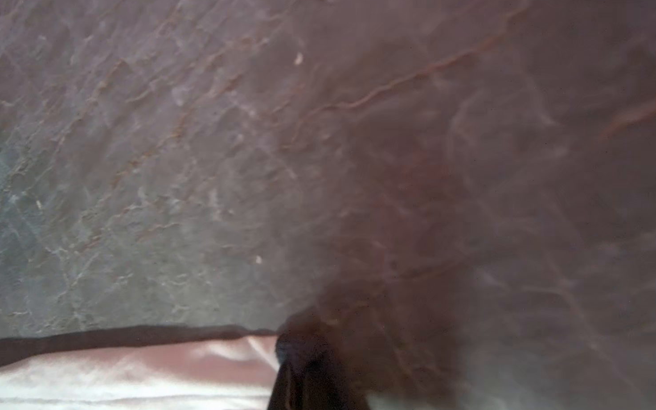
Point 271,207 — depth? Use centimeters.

The depth is 9.9 centimeters.

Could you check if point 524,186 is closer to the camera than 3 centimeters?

no

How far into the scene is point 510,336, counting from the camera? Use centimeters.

About 8.7 centimeters from the camera.

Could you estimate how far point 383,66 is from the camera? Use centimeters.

The camera is 9.0 centimeters from point 383,66.

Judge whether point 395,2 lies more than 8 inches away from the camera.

no

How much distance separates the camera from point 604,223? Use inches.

Approximately 3.2 inches.

